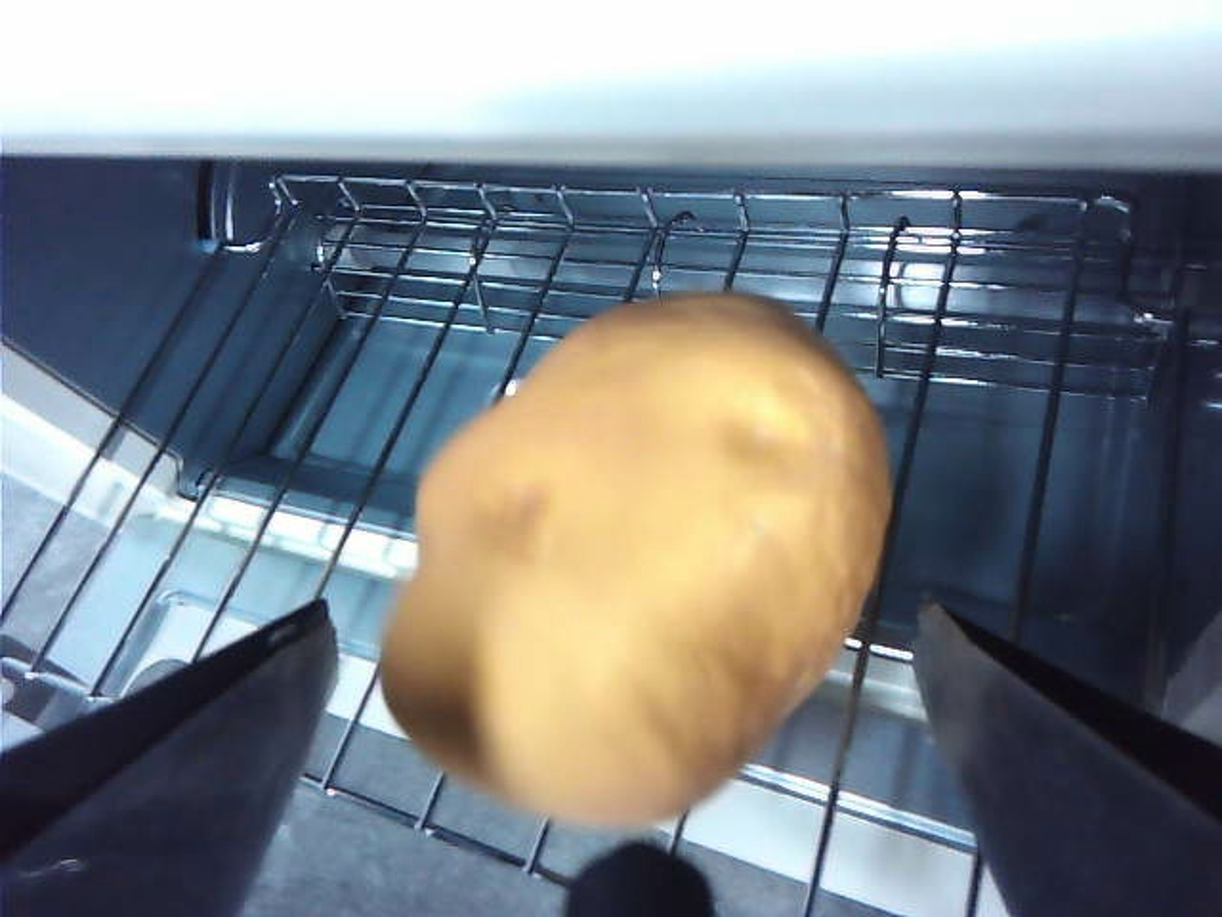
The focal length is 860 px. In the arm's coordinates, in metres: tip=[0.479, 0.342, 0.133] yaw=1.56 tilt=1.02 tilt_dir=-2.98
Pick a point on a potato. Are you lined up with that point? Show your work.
Potato: pixel (642, 556)
Spot straight below the gripper: (625, 622)
Offset right in the picture ≈ 0.012 m
Offset up in the picture ≈ -0.009 m (measured in the arm's xy plane; from this camera angle, the point appears above the landing spot)
Picture right, in the arm's axes = (cos(yaw), sin(yaw)) = (cos(1.56), sin(1.56)) = (0.011, 1.000)
Picture up, in the arm's axes = (-sin(yaw), cos(yaw)) = (-1.000, 0.011)
Move = offset right * picture right + offset up * picture up = 0.012 * (0.011, 1.000) + (-0.009) * (-1.000, 0.011) = (0.009, 0.012) m
New position = tip + move = (0.479, 0.342) + (0.009, 0.012) = (0.488, 0.354) m
Distance to move = sqrt(0.009^2 + 0.012^2) = 0.015 m
Lined up (within 0.02 m)? 0.015 < 0.02, so yes
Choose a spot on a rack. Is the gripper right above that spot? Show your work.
Rack: pixel (571, 266)
Spot straight below the gripper: (625, 622)
Offset right in the picture ≈ -0.034 m
Offset up in the picture ≈ 0.155 m
Picture right, in the arm's axes = (cos(yaw), sin(yaw)) = (cos(1.56), sin(1.56)) = (0.011, 1.000)
Picture up, in the arm's axes = (-sin(yaw), cos(yaw)) = (-1.000, 0.011)
Move = offset right * picture right + offset up * picture up = -0.034 * (0.011, 1.000) + 0.155 * (-1.000, 0.011) = (-0.155, -0.032) m
New position = tip + move = (0.479, 0.342) + (-0.155, -0.032) = (0.324, 0.310) m
Distance to move = sqrt((-0.155)^2 + (-0.032)^2) = 0.158 m
Lined up (within 0.02 m)? 0.158 >= 0.02, so no
